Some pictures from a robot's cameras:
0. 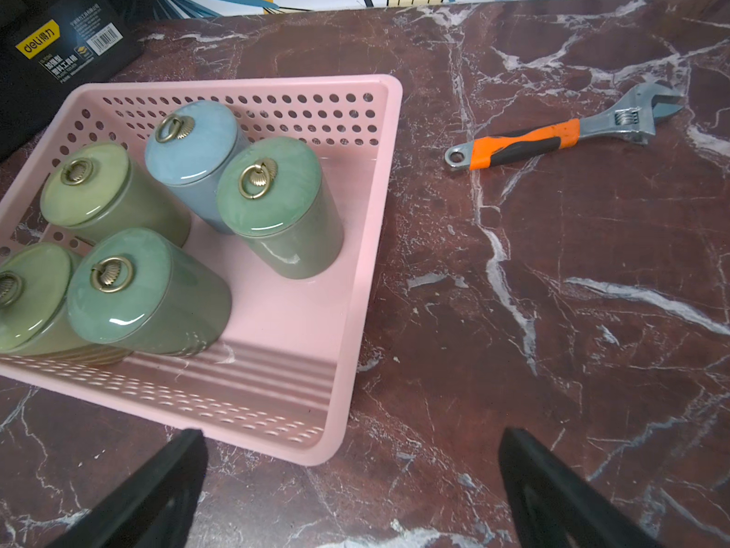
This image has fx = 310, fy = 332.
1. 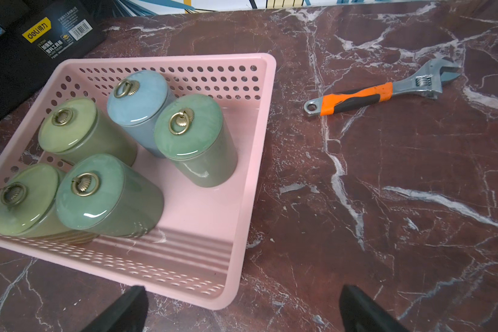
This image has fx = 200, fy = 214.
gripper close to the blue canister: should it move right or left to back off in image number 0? Right.
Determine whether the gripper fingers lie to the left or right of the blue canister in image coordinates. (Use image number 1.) Right.
